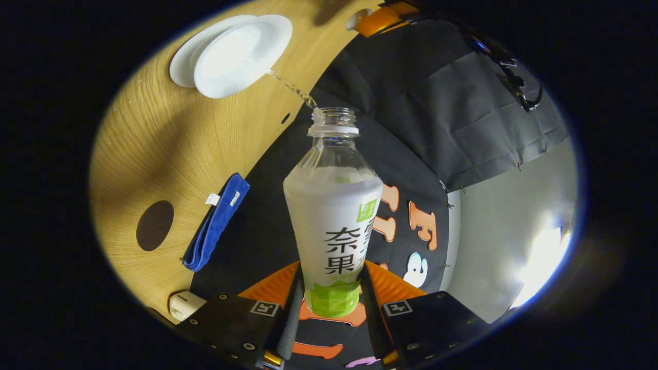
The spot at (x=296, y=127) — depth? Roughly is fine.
Approximately 0.68 m.

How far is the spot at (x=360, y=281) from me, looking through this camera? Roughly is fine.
Roughly 0.12 m from the viewpoint.

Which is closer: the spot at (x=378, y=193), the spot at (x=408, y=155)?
The spot at (x=378, y=193) is closest.

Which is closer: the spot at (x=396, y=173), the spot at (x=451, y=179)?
The spot at (x=396, y=173) is the nearer one.

